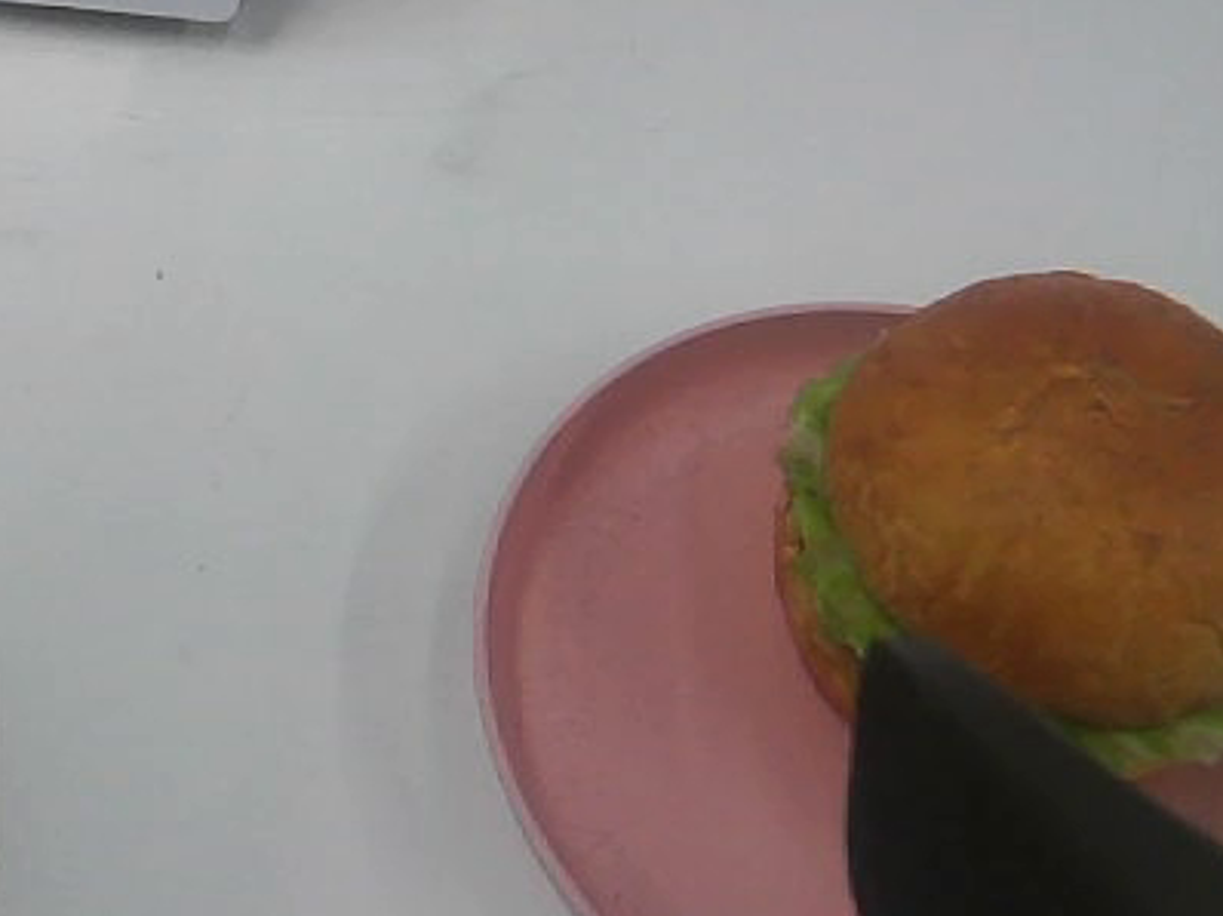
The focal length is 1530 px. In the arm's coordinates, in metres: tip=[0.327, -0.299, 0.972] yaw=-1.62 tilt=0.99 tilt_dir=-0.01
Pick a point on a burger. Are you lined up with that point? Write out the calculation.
Burger: pixel (1073, 493)
Where the gripper would land if lowered straight down: below the picture
Error right in the picture ≈ 0.124 m
Error up in the picture ≈ 0.107 m
Picture right, in the arm's axes = (cos(yaw), sin(yaw)) = (cos(-1.62), sin(-1.62)) = (-0.049, -0.999)
Picture up, in the arm's axes = (-sin(yaw), cos(yaw)) = (0.999, -0.049)
Move = error right * picture right + error up * picture up = 0.124 * (-0.049, -0.999) + 0.107 * (0.999, -0.049) = (0.101, -0.129) m
New position = tip + move = (0.327, -0.299) + (0.101, -0.129) = (0.428, -0.428) m
Length of the move = sqrt(0.101^2 + (-0.129)^2) = 0.164 m
Lined up (within 0.02 m)? 0.164 >= 0.02, so no
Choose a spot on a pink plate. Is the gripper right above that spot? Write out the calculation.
Pink plate: pixel (637, 714)
Where the gripper would land if lowered straight down: below the picture
Error right in the picture ≈ 0.044 m
Error up in the picture ≈ 0.095 m
Picture right, in the arm's axes = (cos(yaw), sin(yaw)) = (cos(-1.62), sin(-1.62)) = (-0.049, -0.999)
Picture up, in the arm's axes = (-sin(yaw), cos(yaw)) = (0.999, -0.049)
Move = error right * picture right + error up * picture up = 0.044 * (-0.049, -0.999) + 0.095 * (0.999, -0.049) = (0.093, -0.049) m
New position = tip + move = (0.327, -0.299) + (0.093, -0.049) = (0.420, -0.348) m
Length of the move = sqrt(0.093^2 + (-0.049)^2) = 0.105 m
Lined up (within 0.02 m)? 0.105 >= 0.02, so no
